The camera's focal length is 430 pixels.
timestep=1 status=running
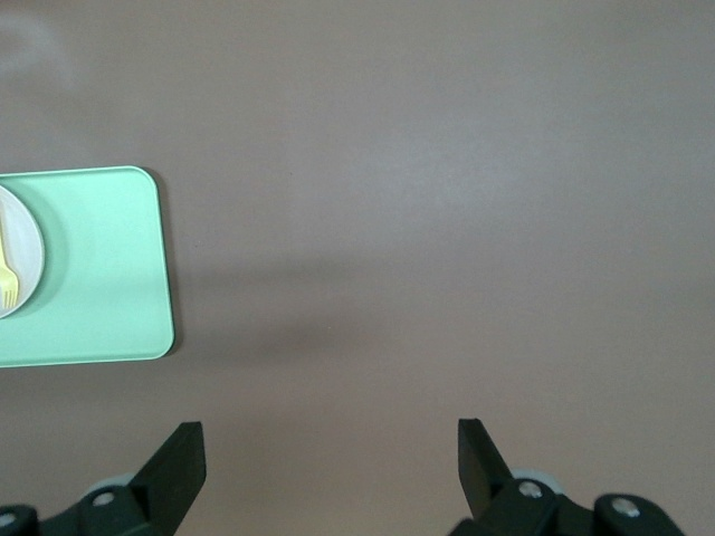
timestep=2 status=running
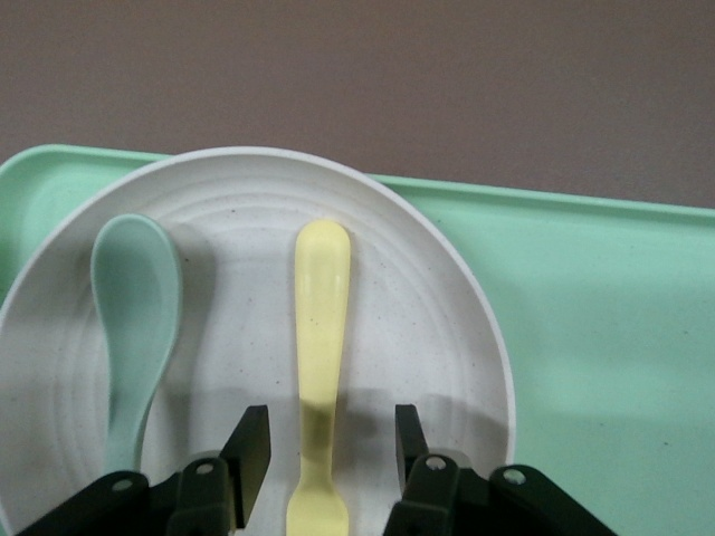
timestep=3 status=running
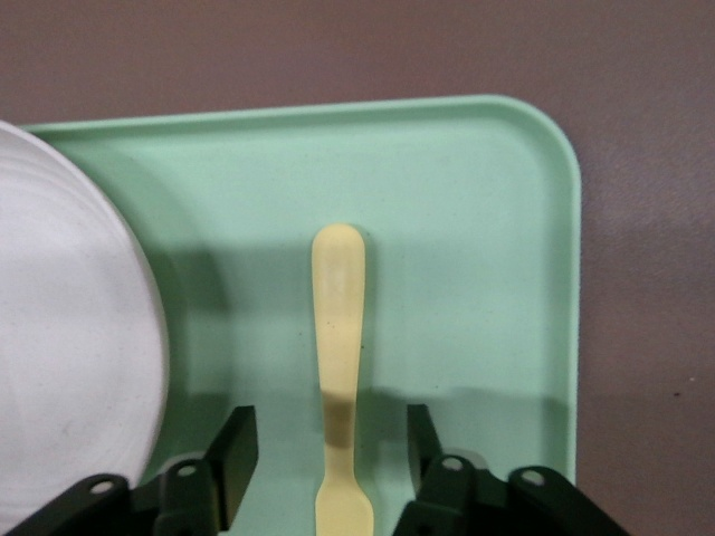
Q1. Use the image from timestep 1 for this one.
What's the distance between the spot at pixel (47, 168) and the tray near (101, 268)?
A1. 15.0 cm.

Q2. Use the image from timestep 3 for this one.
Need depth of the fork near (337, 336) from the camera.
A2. 16.7 cm.

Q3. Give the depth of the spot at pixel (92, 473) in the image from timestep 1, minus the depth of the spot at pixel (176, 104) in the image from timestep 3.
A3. 44.7 cm.

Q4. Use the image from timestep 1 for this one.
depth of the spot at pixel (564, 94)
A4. 55.6 cm.

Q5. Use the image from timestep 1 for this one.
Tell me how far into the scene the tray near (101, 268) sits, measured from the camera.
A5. 59.2 cm.

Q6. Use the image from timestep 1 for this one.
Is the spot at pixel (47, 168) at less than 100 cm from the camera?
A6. Yes.

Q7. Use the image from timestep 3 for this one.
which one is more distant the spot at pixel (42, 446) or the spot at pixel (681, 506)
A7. The spot at pixel (42, 446).

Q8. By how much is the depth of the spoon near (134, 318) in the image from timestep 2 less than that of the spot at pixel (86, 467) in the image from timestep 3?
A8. 2.8 cm.

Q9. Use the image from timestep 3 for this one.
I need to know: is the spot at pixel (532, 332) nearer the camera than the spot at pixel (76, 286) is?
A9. Yes.

